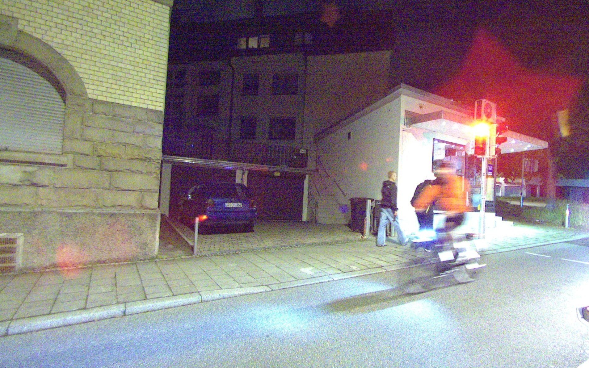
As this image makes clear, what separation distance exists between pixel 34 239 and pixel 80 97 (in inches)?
89.4

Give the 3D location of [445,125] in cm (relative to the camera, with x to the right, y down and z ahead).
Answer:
(448, -166, 898)

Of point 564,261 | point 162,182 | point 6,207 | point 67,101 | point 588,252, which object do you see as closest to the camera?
point 6,207

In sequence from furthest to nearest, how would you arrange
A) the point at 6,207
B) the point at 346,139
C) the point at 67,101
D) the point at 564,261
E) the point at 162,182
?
the point at 346,139 → the point at 162,182 → the point at 564,261 → the point at 67,101 → the point at 6,207

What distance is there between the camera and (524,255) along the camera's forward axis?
6922 mm

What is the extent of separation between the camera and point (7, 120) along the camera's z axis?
4.79 metres

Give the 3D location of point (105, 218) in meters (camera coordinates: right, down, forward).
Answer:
(-3.20, 0.56, 5.16)

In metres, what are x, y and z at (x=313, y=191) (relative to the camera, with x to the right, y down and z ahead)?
(0.92, 0.35, 14.45)

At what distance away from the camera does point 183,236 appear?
7.39 meters

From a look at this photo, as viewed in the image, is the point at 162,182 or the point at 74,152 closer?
the point at 74,152

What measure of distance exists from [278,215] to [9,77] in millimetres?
9847

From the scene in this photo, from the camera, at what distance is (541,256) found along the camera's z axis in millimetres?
6859

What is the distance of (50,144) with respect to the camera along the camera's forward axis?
5039 mm

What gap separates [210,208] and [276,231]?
2015 millimetres

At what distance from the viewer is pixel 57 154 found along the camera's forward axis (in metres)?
4.87

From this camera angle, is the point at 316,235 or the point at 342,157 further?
the point at 342,157

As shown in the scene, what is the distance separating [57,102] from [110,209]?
1908 millimetres

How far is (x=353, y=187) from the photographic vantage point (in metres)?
11.7

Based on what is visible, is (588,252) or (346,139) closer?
(588,252)

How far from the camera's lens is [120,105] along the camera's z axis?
537 centimetres

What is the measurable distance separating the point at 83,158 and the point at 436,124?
8909 millimetres

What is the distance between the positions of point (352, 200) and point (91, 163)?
7138mm

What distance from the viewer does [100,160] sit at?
5179mm
